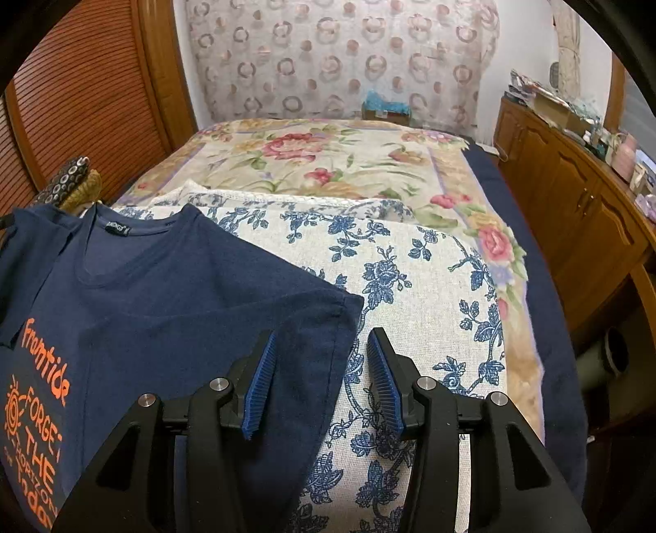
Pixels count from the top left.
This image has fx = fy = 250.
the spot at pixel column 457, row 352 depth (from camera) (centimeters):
12.0
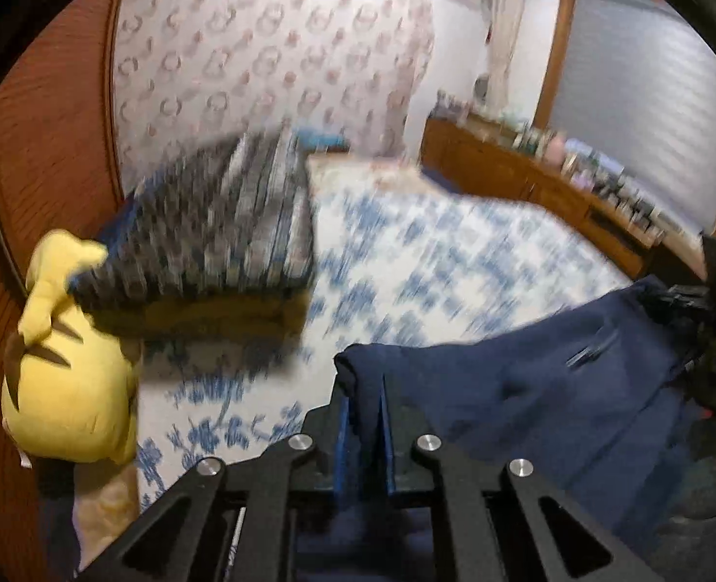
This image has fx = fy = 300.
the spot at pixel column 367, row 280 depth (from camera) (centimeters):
28.0
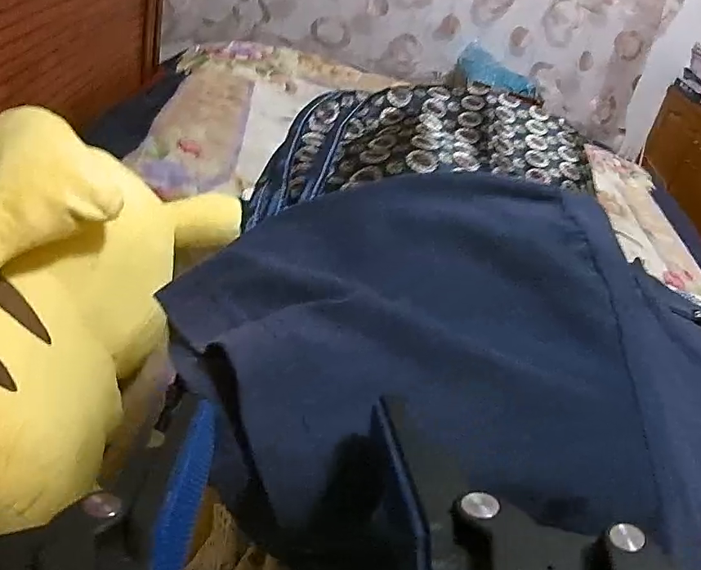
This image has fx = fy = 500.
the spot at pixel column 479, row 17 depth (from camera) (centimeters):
179.4
